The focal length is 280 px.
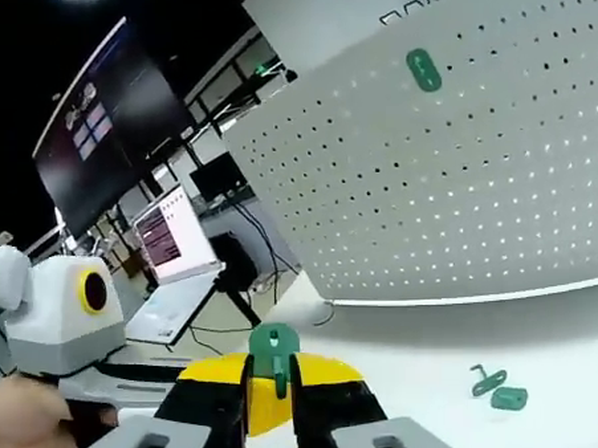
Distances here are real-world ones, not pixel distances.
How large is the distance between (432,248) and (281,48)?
2.830 m

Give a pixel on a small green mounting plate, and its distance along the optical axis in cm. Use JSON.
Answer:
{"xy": [273, 350], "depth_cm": 11.1}

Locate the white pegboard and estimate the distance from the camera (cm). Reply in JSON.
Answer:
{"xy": [463, 175], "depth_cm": 26.8}

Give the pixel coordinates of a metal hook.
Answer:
(499, 390)

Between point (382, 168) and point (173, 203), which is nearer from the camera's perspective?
point (382, 168)

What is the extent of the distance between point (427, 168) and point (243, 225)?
8.087ft

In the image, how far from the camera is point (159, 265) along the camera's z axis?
81.8cm

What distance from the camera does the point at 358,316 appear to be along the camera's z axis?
0.468 metres

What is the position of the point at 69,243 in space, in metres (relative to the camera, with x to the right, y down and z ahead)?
(-4.529, 0.401, 4.204)

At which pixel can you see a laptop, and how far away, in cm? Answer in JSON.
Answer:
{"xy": [174, 255], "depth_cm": 76.0}

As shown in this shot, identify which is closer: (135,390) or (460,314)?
(135,390)

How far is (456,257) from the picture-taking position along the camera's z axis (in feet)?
1.079

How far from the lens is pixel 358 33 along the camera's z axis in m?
2.145

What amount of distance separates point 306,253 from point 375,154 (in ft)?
0.754

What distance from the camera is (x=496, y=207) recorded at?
262 millimetres

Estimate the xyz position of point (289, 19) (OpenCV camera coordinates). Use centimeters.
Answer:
(-3.2, -205.6, 227.6)

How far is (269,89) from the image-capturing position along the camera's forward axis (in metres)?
3.673

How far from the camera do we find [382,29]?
223 millimetres

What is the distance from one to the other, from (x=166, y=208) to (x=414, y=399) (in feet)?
2.365

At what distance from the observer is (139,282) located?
150.72 inches

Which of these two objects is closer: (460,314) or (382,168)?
(382,168)
